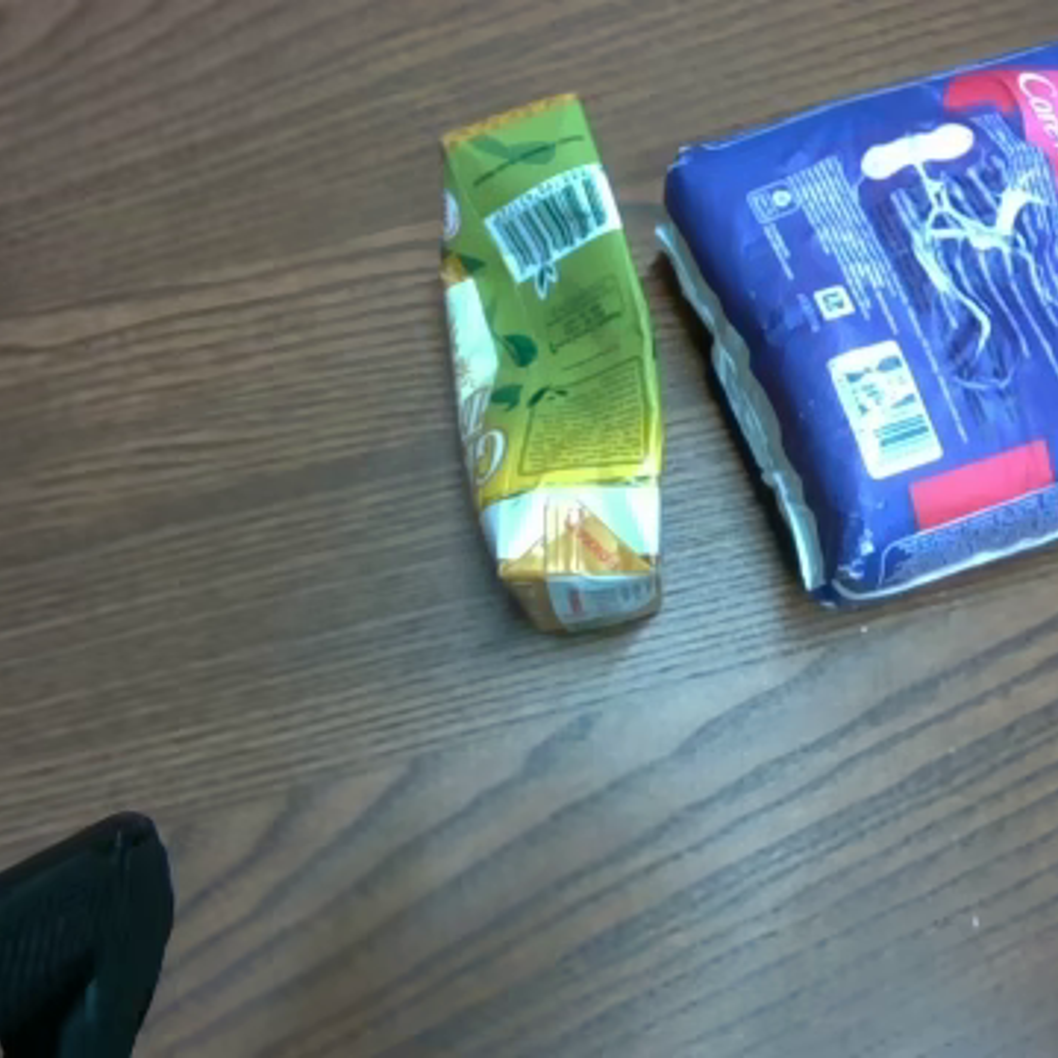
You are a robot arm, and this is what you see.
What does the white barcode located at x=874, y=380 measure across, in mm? 18 mm
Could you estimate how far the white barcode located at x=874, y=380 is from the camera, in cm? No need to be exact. 24 cm
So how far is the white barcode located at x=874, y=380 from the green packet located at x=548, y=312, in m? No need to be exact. 0.08 m
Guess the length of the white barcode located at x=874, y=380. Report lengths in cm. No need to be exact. 3 cm
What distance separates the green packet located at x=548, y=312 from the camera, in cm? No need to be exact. 24 cm
